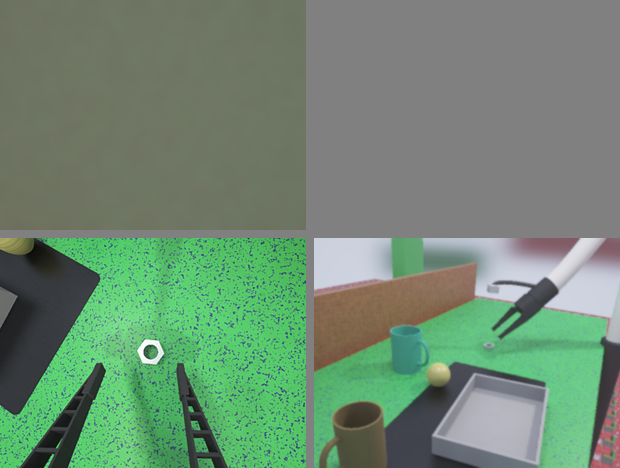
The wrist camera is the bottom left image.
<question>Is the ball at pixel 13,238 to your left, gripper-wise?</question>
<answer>Yes</answer>
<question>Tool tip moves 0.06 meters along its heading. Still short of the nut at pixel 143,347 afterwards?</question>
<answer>No</answer>
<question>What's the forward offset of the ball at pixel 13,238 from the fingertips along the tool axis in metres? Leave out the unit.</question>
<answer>0.147</answer>
